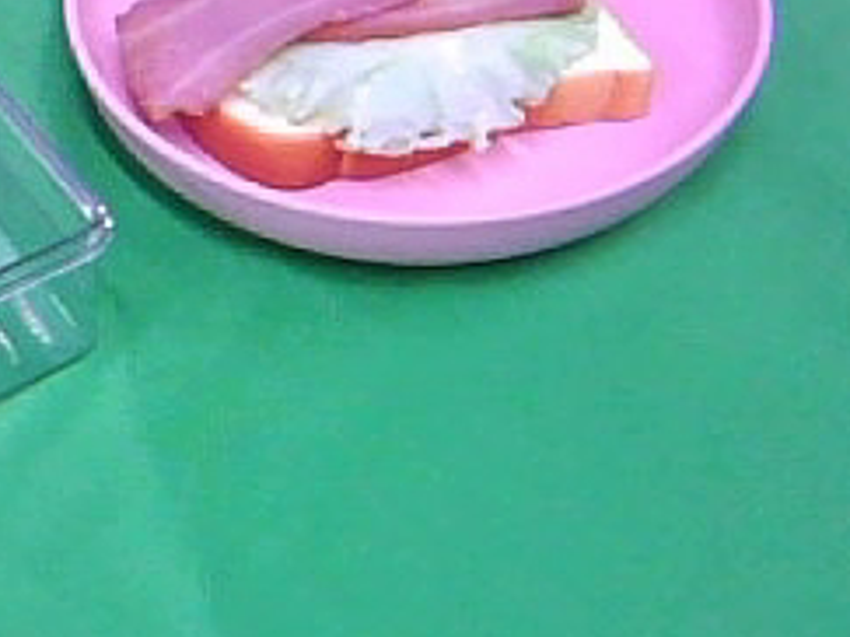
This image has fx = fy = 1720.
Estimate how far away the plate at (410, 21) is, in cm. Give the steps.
Actual size: about 20.8 cm
Edge pixels: (68, 21), (771, 21)
Size in pixels = 771 - 68 = 703 px
Distance = focal length * actual size / size in pixels = 1720 * 20.8 / 703 = 50.9 cm
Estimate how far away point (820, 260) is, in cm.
48.7
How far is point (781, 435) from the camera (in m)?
0.45
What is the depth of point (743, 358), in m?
0.46
